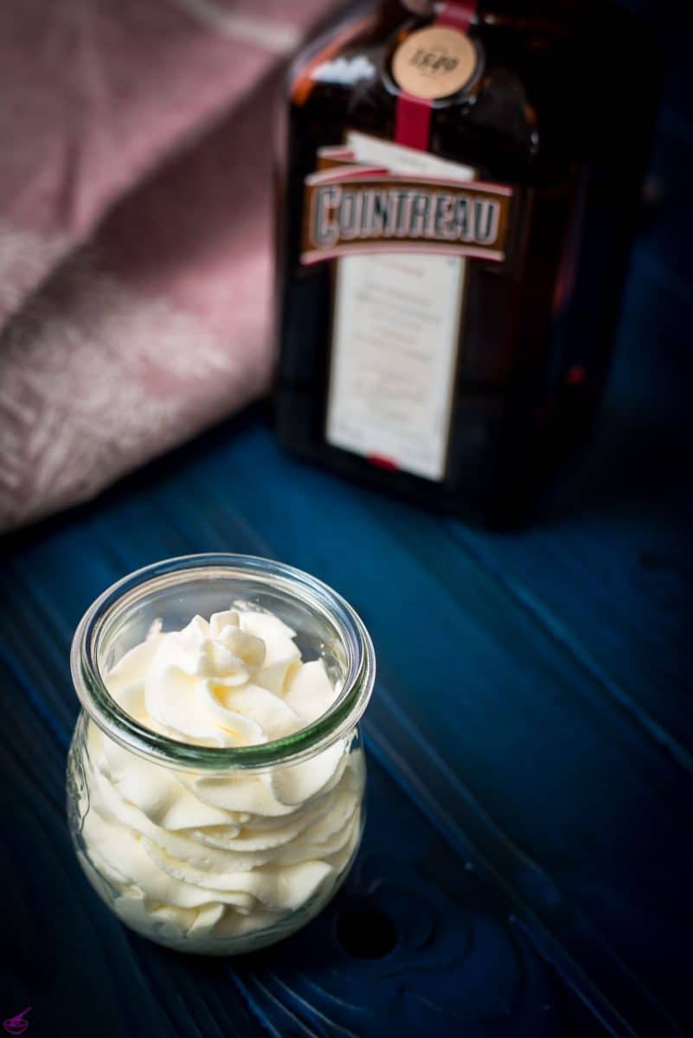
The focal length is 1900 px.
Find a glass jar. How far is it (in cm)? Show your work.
Position in the image: (208, 797)
Endpoints: (211, 953), (227, 554)
Size in pixels = √((227 - 211)² + (953 - 554)²) = 399 px
True size ≈ 9.6 cm
Distance = focal length · true size / size in pixels = 1900 · 9.6 / 399 = 45.7 cm
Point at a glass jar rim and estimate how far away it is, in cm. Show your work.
Position in the image: (224, 753)
Endpoints: (71, 663), (374, 670)
Size in pixels = √((374 - 71)² + (670 - 663)²) = 303 px
True size ≈ 7.3 cm
Distance = focal length · true size / size in pixels = 1900 · 7.3 / 303 = 45.8 cm
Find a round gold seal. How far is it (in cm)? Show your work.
Position in the image: (433, 62)
Endpoints: (392, 73), (475, 51)
Size in pixels = √((475 - 392)² + (73 - 51)²) = 86 px
True size ≈ 2.6 cm
Distance = focal length · true size / size in pixels = 1900 · 2.6 / 86 = 57.4 cm
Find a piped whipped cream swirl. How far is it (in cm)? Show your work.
Position in the image: (225, 816)
Endpoints: (207, 951), (238, 608)
Size in pixels = √((238 - 207)² + (951 - 608)²) = 344 px
True size ≈ 8.3 cm
Distance = focal length · true size / size in pixels = 1900 · 8.3 / 344 = 45.8 cm
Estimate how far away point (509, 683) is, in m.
0.578
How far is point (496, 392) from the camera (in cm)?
60.8
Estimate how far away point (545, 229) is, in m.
0.575
